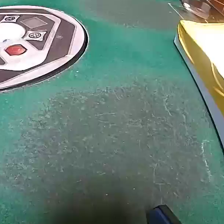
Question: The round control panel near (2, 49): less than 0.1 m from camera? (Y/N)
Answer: N

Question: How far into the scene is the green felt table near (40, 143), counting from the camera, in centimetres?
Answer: About 13.3 cm

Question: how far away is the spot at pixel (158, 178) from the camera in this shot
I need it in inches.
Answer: About 5.3 in

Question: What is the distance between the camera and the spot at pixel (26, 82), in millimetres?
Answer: About 169 mm

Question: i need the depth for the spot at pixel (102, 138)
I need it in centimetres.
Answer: About 14.6 cm

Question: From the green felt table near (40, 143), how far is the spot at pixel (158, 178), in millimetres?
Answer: About 76 mm

